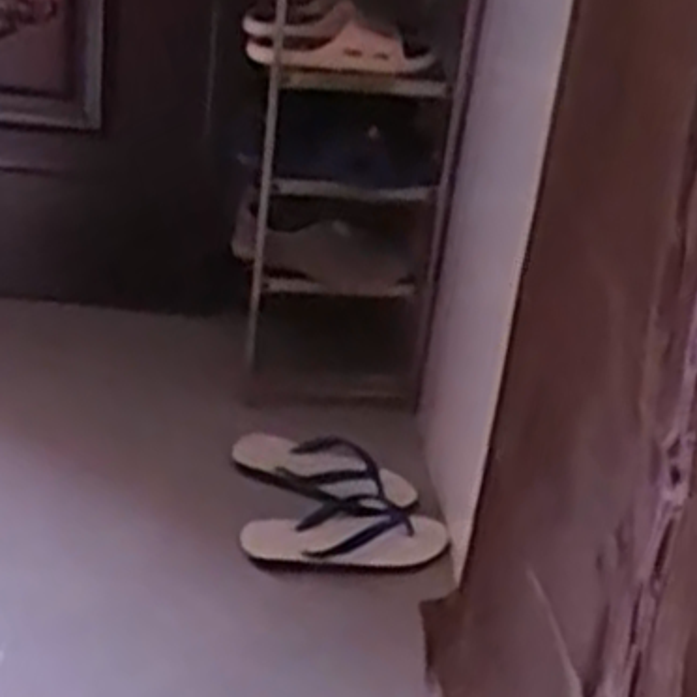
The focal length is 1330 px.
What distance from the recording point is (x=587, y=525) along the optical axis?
1.131 m

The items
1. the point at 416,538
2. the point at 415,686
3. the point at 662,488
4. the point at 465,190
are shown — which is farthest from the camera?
the point at 465,190

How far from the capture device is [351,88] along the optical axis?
70.89 inches

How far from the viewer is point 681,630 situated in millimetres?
852

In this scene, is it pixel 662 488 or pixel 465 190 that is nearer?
pixel 662 488

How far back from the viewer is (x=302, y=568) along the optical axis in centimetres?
164.8

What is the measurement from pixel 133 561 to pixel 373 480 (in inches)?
12.85

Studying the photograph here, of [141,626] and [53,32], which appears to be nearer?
[141,626]

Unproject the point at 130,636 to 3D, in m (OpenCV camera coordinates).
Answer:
(-0.246, 0.323, 1.523)

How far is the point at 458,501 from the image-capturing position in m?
1.658

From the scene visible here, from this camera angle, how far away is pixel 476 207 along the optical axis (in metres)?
1.843

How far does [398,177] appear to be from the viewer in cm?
190.9

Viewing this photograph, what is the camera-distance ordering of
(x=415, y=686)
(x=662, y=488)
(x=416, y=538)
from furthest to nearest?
(x=416, y=538) > (x=415, y=686) > (x=662, y=488)

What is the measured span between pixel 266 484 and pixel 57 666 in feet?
1.255

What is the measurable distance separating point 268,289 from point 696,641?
3.724 ft

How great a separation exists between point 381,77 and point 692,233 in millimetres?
1002

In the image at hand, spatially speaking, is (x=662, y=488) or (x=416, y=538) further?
(x=416, y=538)

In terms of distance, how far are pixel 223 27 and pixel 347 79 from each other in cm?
24.8

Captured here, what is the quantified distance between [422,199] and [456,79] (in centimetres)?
18.8

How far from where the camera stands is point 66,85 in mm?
2075

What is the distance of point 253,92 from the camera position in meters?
2.041

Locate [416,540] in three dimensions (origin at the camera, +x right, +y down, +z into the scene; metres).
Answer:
(0.085, 0.237, 1.663)

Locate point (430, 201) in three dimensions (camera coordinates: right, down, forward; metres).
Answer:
(0.114, -0.206, 1.849)
